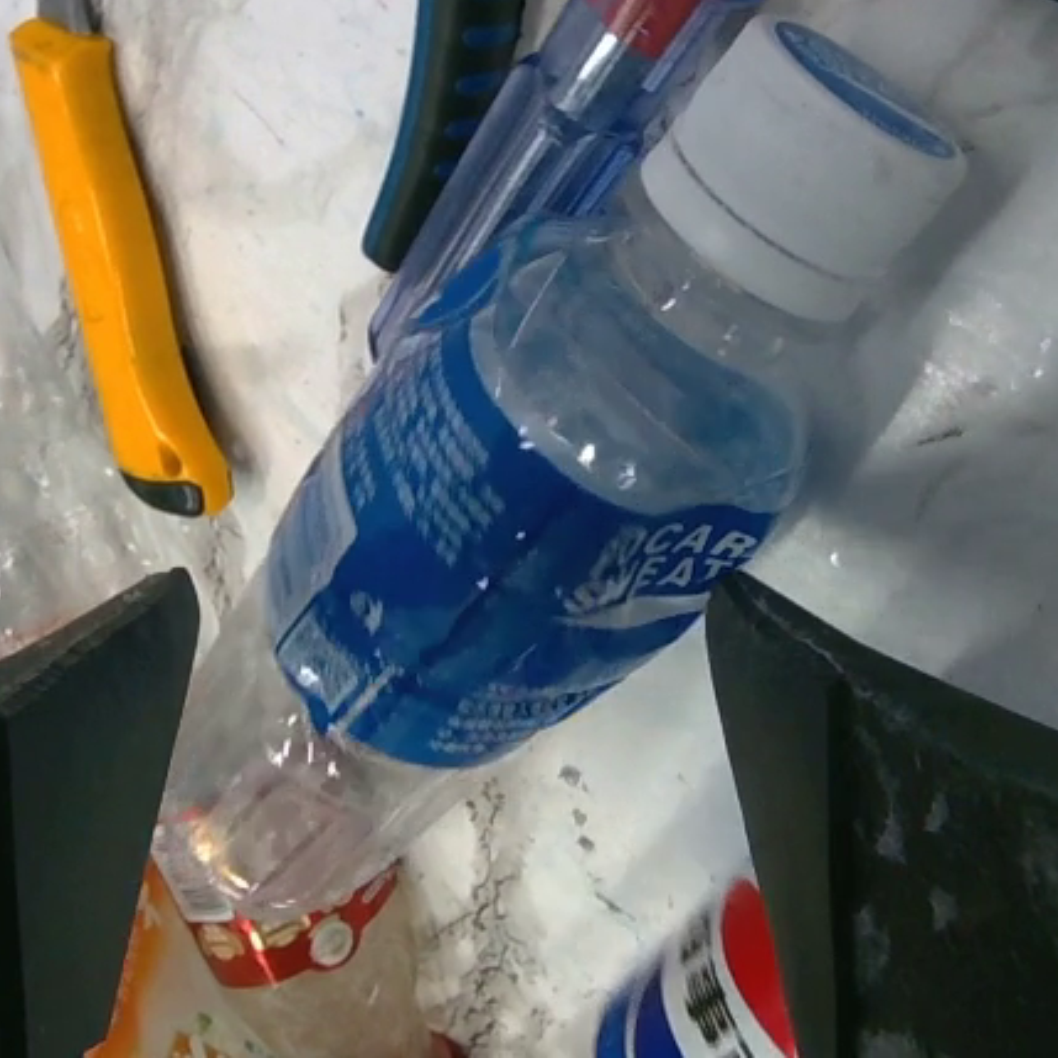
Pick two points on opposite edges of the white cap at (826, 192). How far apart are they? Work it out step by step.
Physical size ≈ 3.0 cm
Edges: (695, 95), (899, 247)
Size in pixels = sqrt((899 - 695)^2 + (247 - 95)^2) = 254 px
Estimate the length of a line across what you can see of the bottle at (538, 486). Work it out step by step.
Physical size ≈ 5.6 cm
Edges: (391, 353), (690, 625)
Size in pixels = sqrt((690 - 391)^2 + (625 - 353)^2) = 404 px
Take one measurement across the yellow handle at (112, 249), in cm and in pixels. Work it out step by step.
Physical size ≈ 12.3 cm
Edges: (50, 22), (185, 514)
Size in pixels = sqrt((185 - 50)^2 + (514 - 22)^2) = 510 px
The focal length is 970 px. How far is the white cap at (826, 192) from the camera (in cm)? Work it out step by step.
Distance from the camera = focal length * physical size / size in pixels = 970 * 3.0 / 254 = 11.5 cm
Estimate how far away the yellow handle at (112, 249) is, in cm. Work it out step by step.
Distance from the camera = focal length * physical size / size in pixels = 970 * 12.3 / 510 = 23.4 cm
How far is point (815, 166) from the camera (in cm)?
10.7
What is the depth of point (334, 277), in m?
0.213
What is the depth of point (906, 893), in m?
0.080
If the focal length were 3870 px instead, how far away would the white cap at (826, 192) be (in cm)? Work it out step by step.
Distance from the camera = focal length * physical size / size in pixels = 3870 * 3.0 / 254 = 45.7 cm
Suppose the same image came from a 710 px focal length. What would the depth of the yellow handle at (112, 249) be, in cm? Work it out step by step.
Distance from the camera = focal length * physical size / size in pixels = 710 * 12.3 / 510 = 17.1 cm
